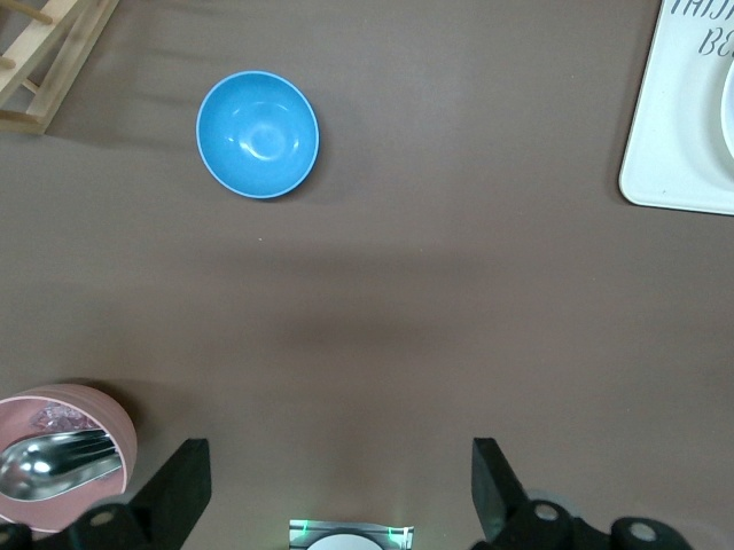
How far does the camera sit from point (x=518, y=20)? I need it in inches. 19.8 in
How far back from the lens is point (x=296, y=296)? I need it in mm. 584 mm
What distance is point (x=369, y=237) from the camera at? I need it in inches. 22.3 in
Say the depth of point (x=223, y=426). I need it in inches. 24.9 in
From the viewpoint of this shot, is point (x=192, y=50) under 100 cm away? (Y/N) Y
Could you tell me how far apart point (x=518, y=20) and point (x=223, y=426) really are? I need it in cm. 64.7 cm
